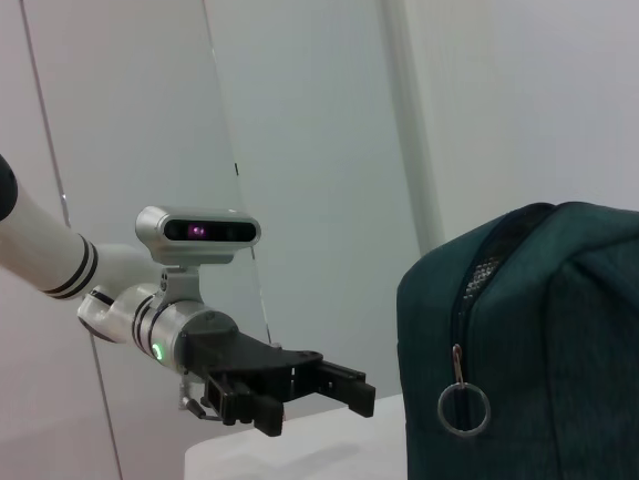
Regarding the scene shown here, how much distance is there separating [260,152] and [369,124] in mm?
221

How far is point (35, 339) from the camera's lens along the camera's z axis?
1.389 m

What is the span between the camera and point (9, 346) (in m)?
1.385

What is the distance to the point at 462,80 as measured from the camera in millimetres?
1068

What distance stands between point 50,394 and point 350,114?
834mm

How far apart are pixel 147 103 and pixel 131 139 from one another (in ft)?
0.258

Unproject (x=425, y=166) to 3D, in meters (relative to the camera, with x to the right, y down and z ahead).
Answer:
(0.201, -0.138, 1.262)

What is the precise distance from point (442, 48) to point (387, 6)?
0.720 ft

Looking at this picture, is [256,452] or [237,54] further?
[237,54]

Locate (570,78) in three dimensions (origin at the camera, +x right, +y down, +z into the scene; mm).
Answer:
(305, -196, 817)

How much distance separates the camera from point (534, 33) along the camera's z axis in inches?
34.17

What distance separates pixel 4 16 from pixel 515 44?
1.012 m

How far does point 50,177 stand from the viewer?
1.376m

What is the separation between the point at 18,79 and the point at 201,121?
0.377 meters

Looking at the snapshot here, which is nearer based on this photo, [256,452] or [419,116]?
[256,452]

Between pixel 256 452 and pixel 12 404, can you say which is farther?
pixel 12 404

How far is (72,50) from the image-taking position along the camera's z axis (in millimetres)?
1344

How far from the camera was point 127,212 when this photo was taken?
4.525 ft

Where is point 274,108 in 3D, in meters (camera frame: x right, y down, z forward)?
(-0.089, -0.258, 1.316)

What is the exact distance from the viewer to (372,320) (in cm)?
135.8

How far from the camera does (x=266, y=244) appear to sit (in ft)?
4.449
